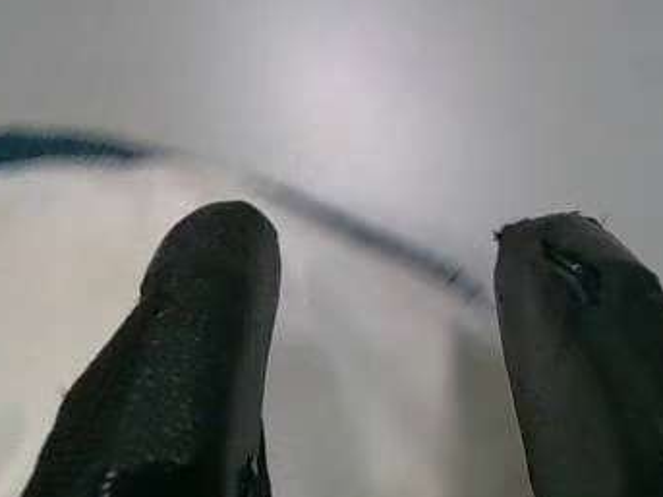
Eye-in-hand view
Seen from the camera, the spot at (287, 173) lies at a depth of 22.1 cm.
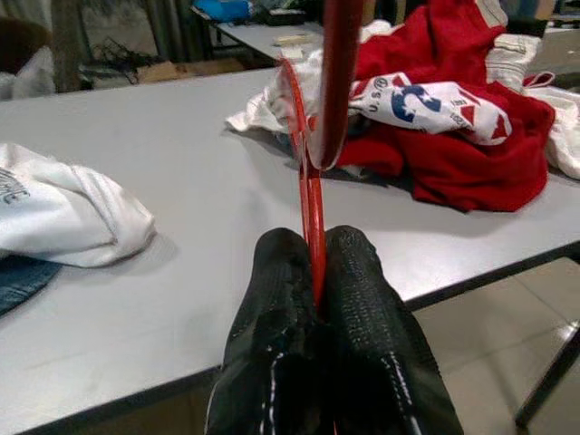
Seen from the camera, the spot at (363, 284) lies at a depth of 6.8 cm.
